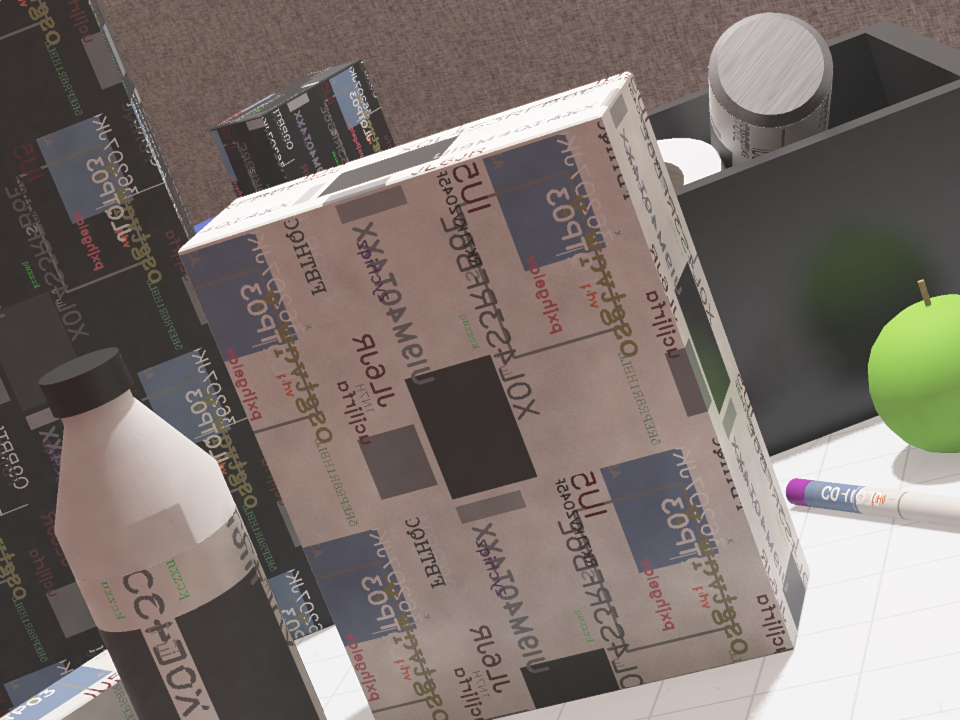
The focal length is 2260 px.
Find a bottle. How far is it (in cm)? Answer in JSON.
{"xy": [166, 560], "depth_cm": 77.7}
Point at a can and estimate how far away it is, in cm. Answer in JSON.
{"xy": [767, 86], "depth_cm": 96.1}
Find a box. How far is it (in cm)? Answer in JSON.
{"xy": [505, 413], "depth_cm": 76.4}
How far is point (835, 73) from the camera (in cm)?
110.4
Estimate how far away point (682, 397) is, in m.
0.748
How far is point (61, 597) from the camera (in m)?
0.939
